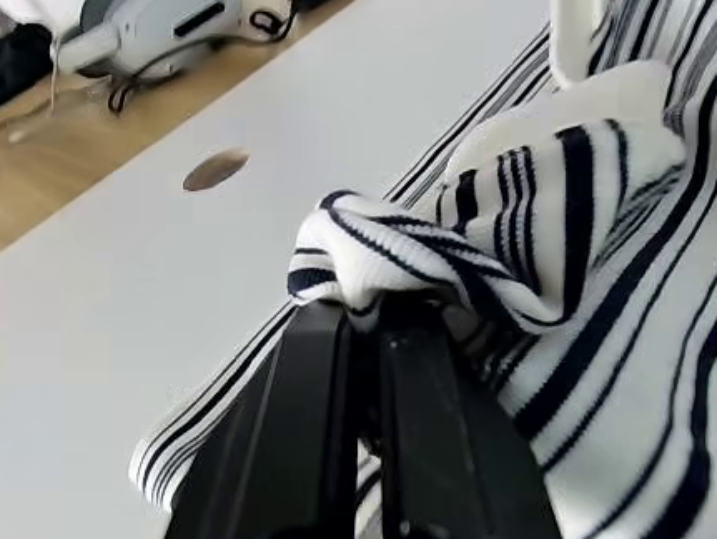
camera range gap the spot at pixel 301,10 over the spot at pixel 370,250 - 56 centimeters
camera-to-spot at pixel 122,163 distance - 47 centimeters
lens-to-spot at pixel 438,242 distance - 8 centimeters
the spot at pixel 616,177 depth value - 10 centimeters
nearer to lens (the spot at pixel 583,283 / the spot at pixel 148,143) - the spot at pixel 583,283
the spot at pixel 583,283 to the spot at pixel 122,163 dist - 47 centimeters
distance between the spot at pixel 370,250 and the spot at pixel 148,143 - 47 centimeters
